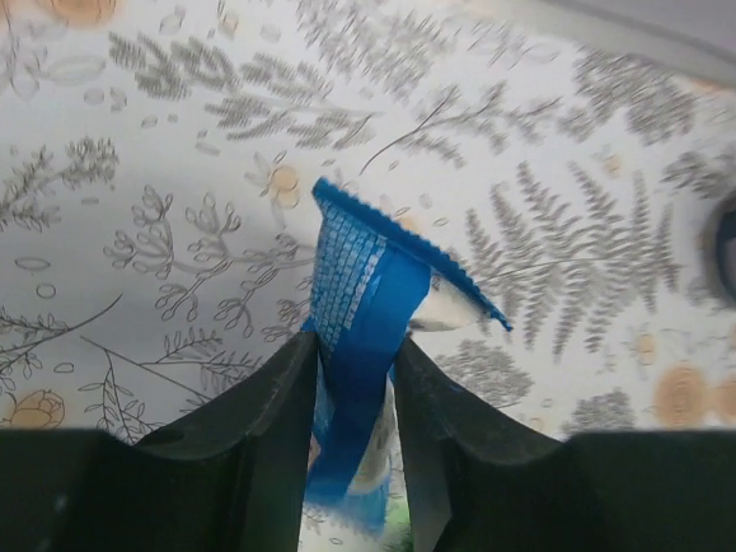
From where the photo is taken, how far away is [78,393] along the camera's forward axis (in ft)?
0.625

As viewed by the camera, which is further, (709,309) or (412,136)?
(709,309)

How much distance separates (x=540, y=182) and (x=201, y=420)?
217 mm

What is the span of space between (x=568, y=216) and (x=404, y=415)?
0.187 m

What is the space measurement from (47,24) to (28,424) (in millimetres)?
152

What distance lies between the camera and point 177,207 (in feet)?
0.658

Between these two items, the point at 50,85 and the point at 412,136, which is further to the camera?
the point at 412,136

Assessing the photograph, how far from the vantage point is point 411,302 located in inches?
5.12

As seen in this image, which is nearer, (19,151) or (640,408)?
(19,151)

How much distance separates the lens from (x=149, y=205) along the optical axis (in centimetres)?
19.7

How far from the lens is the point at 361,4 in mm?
222

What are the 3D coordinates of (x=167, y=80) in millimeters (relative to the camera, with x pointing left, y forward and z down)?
(81, 198, -78)

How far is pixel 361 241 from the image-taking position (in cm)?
13.1

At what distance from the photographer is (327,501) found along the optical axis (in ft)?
0.484

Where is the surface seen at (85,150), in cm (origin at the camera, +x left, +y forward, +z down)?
(10.9, 19.0, -4.8)

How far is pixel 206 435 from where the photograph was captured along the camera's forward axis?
0.239ft

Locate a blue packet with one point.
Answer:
(361, 302)

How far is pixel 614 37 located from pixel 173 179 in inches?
9.26
